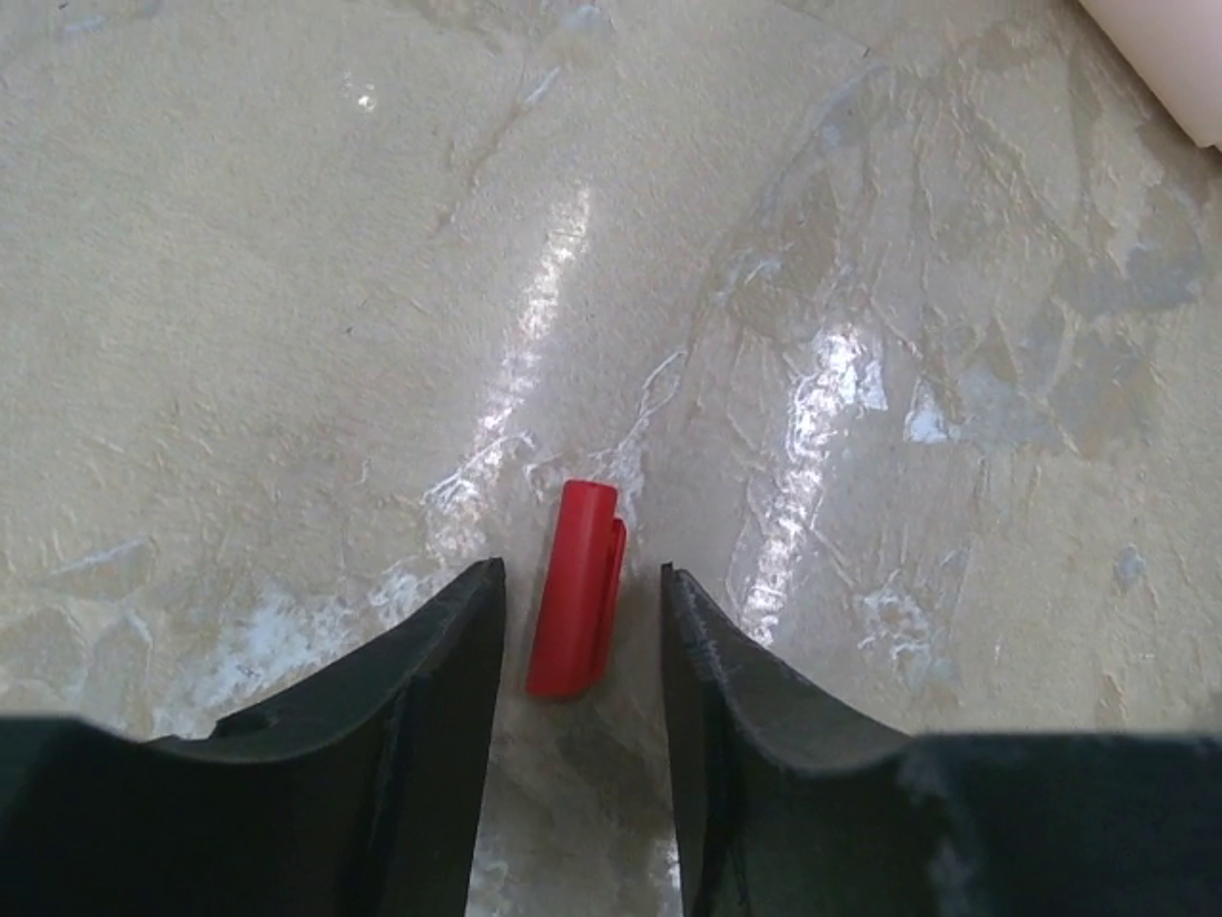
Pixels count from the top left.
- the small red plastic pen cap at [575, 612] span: 4.2 cm.
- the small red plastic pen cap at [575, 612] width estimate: 1.5 cm.
